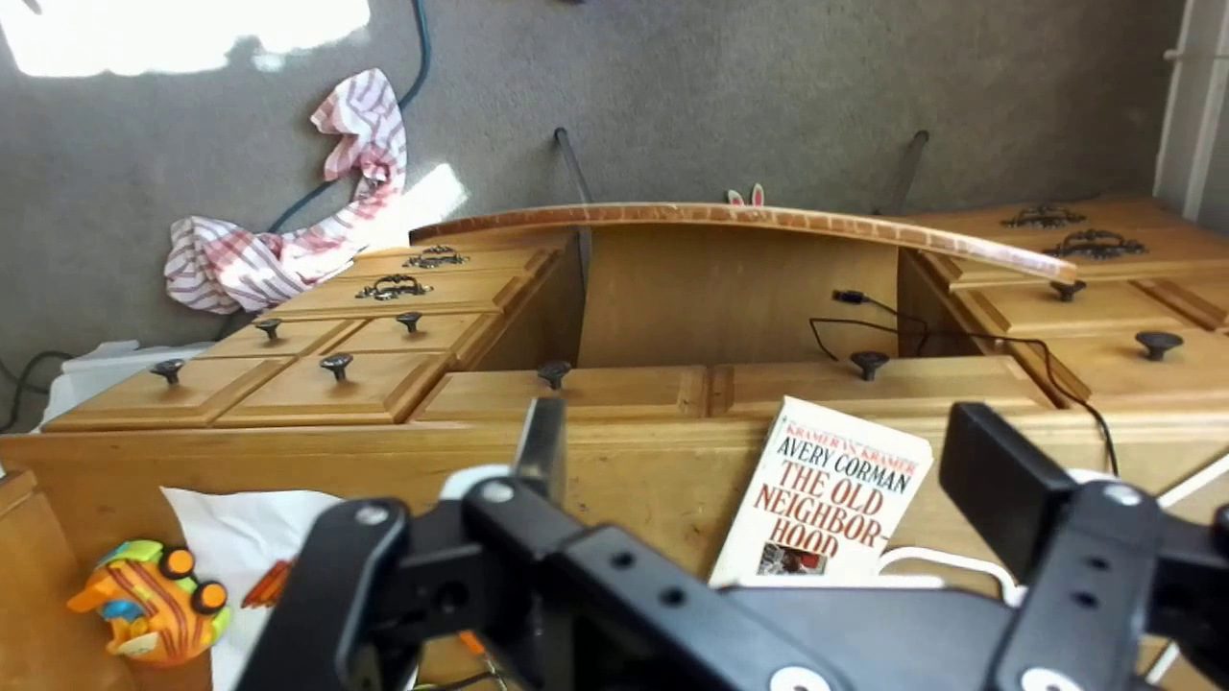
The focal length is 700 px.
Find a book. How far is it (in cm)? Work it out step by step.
Location: (842, 466)
Edges: (748, 484), (888, 541)
Size in pixels = √((888 - 748)² + (541 - 484)²) = 151 px
Physical size ≈ 10.7 cm
Depth = focal length · physical size / size in pixels = 700 · 10.7 / 151 = 49.6 cm
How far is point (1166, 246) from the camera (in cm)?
83.1
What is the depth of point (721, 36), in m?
1.097
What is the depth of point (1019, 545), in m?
0.130
